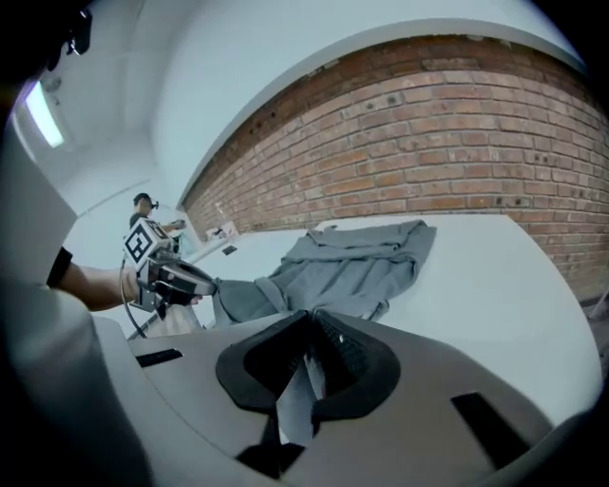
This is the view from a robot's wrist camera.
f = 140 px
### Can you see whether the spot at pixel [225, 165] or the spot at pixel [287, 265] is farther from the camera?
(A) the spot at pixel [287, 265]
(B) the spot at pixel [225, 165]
B

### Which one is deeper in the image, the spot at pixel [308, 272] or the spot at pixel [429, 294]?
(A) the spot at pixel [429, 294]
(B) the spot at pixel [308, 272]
B

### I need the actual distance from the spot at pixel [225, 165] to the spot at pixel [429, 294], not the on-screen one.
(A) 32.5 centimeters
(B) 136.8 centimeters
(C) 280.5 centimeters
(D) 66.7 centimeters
B

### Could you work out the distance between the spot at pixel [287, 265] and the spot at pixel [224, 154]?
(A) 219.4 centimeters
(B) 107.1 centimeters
B

